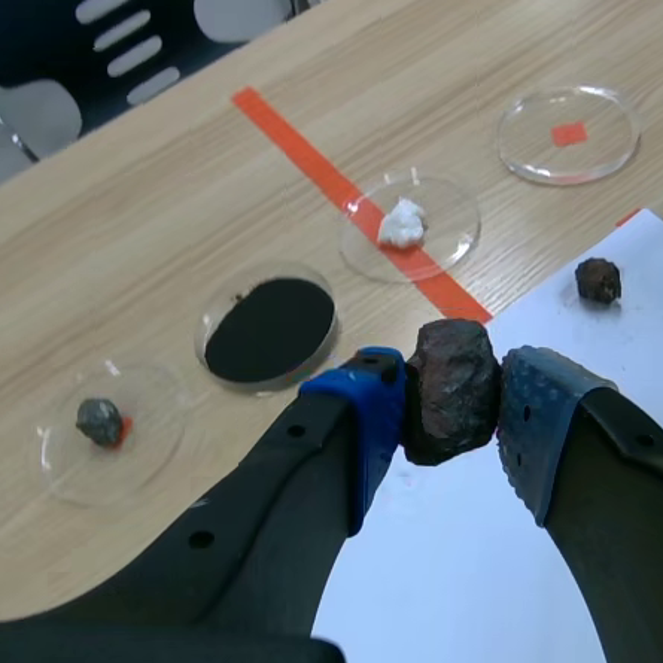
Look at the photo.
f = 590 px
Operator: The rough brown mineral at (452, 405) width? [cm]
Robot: 2.0cm
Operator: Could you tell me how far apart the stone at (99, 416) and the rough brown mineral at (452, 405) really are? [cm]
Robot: 26.8cm
